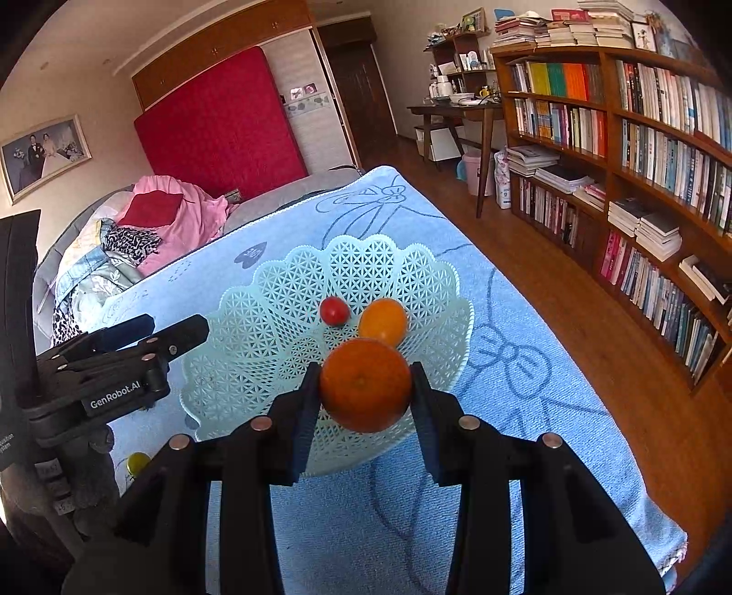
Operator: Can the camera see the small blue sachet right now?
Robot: no
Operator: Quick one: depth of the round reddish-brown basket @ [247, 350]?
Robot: not in the image
Operator: Which is at less depth: the spot at pixel [291, 159] or the basket @ [255, 348]?
Robot: the basket @ [255, 348]
Operator: what's the real distance the spot at pixel [564, 308] to the orange @ [365, 385]
Robot: 1.262 m
